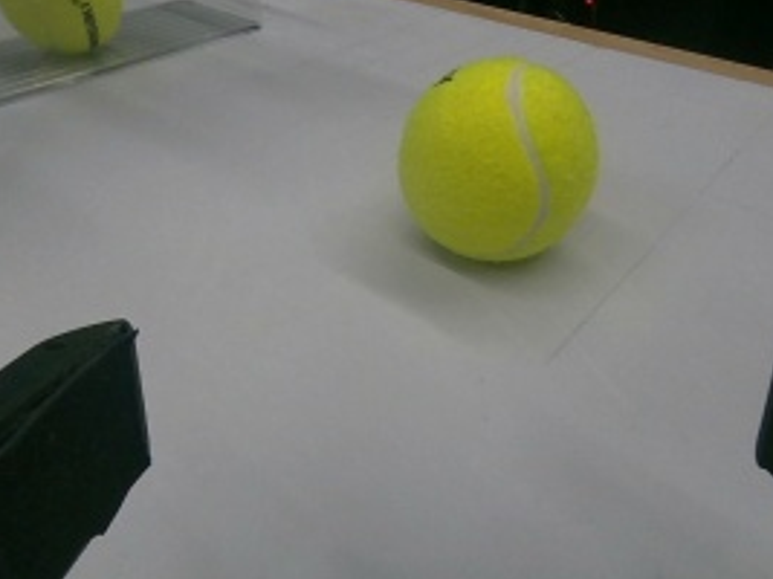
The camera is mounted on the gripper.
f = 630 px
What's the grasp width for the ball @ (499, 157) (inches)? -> I'd say 2.4in.
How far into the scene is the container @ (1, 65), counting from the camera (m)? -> About 0.329m.
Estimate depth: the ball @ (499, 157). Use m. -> Its depth is about 0.182m.
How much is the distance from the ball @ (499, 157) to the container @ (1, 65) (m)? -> It comes to 0.294m.
